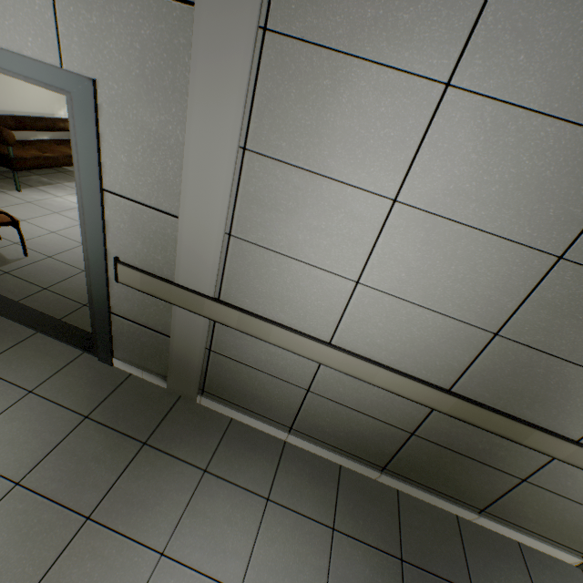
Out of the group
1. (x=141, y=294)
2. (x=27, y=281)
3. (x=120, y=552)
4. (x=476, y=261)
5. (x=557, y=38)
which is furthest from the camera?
(x=27, y=281)

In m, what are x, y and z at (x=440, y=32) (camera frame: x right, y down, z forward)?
(0.58, -1.01, 1.13)

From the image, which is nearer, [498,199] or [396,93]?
[396,93]

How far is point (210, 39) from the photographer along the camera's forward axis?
4.31ft

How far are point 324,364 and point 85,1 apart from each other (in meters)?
2.32

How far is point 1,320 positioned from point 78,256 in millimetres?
1340

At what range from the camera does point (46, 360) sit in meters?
2.52

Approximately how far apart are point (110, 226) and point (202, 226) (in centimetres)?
72

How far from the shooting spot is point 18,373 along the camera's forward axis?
2359 millimetres

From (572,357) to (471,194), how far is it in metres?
1.08

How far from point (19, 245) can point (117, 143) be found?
3.18m

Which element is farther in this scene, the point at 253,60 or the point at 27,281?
the point at 27,281

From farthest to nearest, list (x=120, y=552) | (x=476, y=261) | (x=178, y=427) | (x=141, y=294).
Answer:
1. (x=178, y=427)
2. (x=141, y=294)
3. (x=120, y=552)
4. (x=476, y=261)

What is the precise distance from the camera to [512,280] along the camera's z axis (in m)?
1.48

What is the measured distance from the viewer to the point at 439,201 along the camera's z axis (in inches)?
55.1

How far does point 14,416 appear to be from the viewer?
2.10 meters

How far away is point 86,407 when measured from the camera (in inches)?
90.0

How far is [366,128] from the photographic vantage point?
1339 millimetres

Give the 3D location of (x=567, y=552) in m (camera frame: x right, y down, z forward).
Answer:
(2.14, 2.03, 2.26)

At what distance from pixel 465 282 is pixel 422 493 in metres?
1.88

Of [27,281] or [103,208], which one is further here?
[27,281]

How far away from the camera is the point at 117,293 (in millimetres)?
2246

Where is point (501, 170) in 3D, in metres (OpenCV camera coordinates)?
(0.92, -0.53, 1.28)
